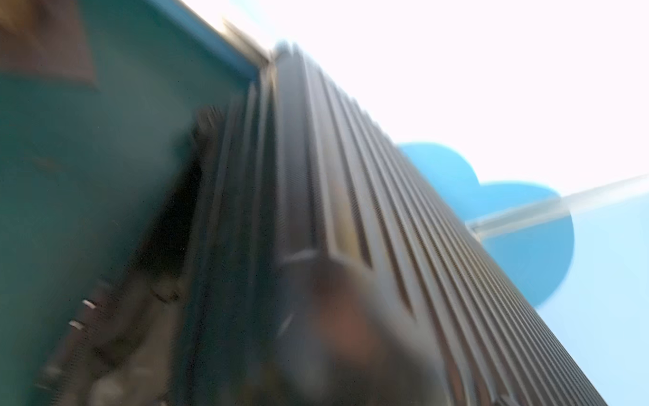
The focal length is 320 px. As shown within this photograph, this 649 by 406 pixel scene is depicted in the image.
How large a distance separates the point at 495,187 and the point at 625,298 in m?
0.308

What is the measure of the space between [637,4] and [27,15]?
698 mm

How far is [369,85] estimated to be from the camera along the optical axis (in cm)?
52.3

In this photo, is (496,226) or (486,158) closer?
(486,158)

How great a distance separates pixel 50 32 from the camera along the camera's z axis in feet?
1.147

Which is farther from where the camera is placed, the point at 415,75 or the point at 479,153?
the point at 479,153

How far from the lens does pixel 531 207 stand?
71.6 centimetres

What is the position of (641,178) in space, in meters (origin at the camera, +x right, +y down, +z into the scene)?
(0.613, -0.045, 0.597)

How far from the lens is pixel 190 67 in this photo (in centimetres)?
45.8

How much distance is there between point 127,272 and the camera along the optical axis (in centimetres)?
33.9

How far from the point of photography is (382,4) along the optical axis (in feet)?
1.364

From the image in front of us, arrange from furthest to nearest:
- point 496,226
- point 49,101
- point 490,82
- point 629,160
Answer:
1. point 496,226
2. point 629,160
3. point 490,82
4. point 49,101

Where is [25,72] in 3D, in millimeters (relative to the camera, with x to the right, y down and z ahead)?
(-297, -122, 325)

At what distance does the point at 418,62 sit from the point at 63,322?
51.5 cm

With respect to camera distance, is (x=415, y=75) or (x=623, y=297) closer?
(x=415, y=75)

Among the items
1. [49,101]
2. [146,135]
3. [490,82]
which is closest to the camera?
[49,101]

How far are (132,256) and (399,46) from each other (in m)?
0.427

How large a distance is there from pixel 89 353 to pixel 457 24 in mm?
547

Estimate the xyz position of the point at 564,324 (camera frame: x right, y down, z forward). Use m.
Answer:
(0.518, 0.246, 0.672)

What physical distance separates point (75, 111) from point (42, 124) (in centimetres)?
3.3

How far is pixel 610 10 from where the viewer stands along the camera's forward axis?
0.396 metres

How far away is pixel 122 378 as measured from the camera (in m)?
0.314

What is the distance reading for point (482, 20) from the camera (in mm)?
419
